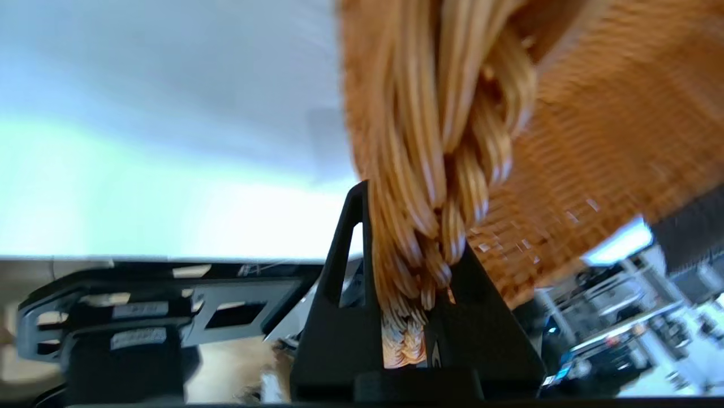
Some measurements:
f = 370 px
Query: What's the 3D distance the spot at pixel 96,134 to the spot at pixel 206,106?
A) 5.0 centimeters
B) 10.3 centimeters
C) 2.4 centimeters
D) 1.2 centimeters
Result: A)
Query: What's the 3D distance the spot at pixel 141,169 to the spot at pixel 23,356?
A) 48.5 centimeters
B) 26.2 centimeters
Result: B)
Query: What's the 3D distance the spot at pixel 181,218 to the spot at pixel 181,86?
A) 2.3 centimeters
B) 9.6 centimeters
C) 4.8 centimeters
Result: B)
Query: Which sits closer to the camera, the spot at pixel 23,356 or the spot at pixel 181,218, in this frame?
A) the spot at pixel 23,356
B) the spot at pixel 181,218
Result: B)
Query: Measured from the camera, is the spot at pixel 137,217 farther than the spot at pixel 206,106?
A) No
B) Yes
Result: B)
Query: From where the camera sits, does the spot at pixel 141,169 lie nearer than the spot at pixel 181,86?
A) No
B) Yes
Result: A)
Query: What's the camera depth reading for the spot at pixel 96,134?
A) 9.4 centimeters
B) 29.4 centimeters
C) 16.6 centimeters
Result: C)
